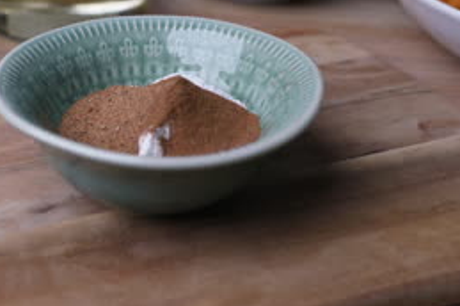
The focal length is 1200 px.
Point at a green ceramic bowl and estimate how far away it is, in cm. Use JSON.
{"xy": [144, 63], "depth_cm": 52.5}
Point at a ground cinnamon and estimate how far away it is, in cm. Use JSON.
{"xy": [160, 112], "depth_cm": 46.2}
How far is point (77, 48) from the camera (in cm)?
51.1
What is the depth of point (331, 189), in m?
0.496
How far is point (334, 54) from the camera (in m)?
0.614
